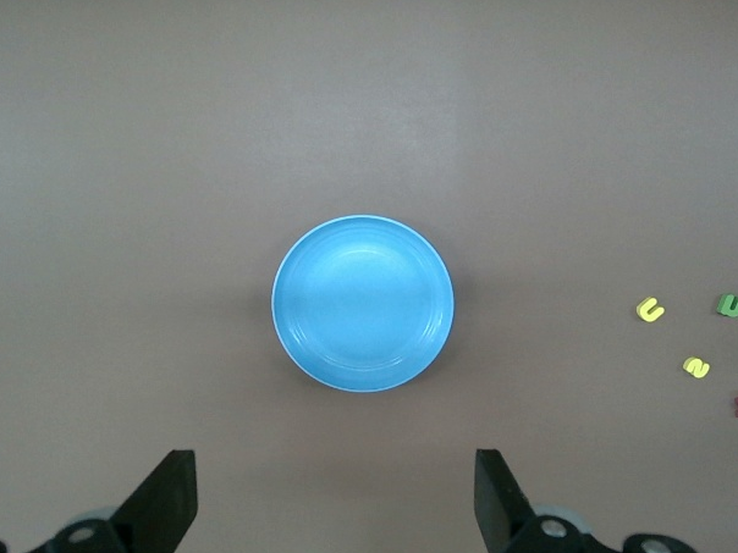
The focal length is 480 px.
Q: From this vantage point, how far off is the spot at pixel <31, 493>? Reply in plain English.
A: Its depth is about 0.579 meters.
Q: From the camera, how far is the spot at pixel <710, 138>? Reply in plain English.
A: Depth: 0.512 meters.
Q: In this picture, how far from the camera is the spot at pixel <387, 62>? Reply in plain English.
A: Depth: 0.501 meters.
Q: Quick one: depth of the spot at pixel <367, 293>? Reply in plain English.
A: Somewhere near 0.534 meters.
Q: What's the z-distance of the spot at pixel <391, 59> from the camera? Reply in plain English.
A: It's 0.501 meters away.
